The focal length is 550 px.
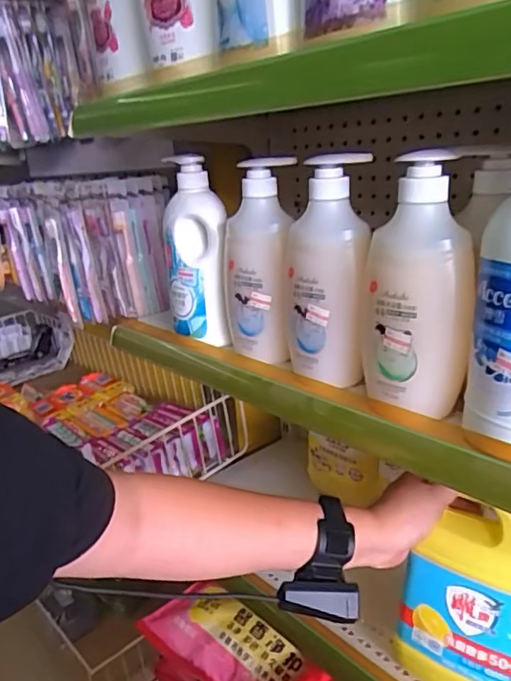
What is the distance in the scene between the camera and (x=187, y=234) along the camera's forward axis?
654 mm

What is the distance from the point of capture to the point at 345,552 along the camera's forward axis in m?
0.480

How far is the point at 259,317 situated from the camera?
58.6cm

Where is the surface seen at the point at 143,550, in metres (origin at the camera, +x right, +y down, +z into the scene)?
(-0.087, 0.164, 0.414)

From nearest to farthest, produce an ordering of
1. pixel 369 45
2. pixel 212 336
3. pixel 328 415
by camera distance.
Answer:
pixel 369 45, pixel 328 415, pixel 212 336

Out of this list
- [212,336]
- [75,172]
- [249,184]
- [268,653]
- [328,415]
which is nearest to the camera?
[328,415]

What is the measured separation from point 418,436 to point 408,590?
0.209 meters

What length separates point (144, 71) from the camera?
1.962ft

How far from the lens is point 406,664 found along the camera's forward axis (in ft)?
1.884

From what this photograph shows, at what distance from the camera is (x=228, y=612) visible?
0.864 meters

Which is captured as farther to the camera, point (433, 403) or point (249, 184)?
point (249, 184)

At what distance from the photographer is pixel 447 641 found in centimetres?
52.9

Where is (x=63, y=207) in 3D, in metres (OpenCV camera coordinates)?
(-0.326, -0.223, 0.939)

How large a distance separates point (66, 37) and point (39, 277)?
43.9cm

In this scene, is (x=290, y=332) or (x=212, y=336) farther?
(x=212, y=336)

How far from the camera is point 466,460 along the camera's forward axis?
16.31 inches

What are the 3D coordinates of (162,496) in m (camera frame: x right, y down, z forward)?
(-0.076, 0.129, 0.441)

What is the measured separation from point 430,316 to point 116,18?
46.8 centimetres

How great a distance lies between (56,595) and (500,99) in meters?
1.143

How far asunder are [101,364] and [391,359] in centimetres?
101.6

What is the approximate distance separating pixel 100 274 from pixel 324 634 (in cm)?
64.3

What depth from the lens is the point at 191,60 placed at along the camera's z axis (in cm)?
53.7
